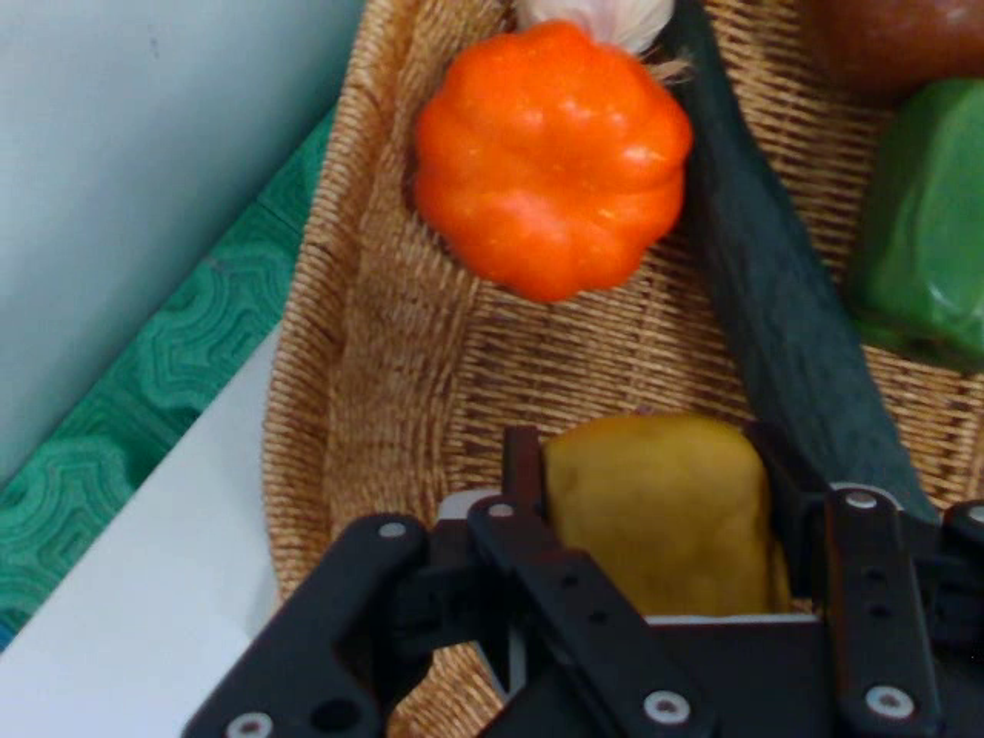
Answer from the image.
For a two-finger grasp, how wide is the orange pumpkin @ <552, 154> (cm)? 8.3 cm
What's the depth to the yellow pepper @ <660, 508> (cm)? 16.5 cm
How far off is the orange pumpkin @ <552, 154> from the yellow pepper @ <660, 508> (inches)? 5.6 in
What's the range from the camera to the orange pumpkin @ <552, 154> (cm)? 27.6 cm
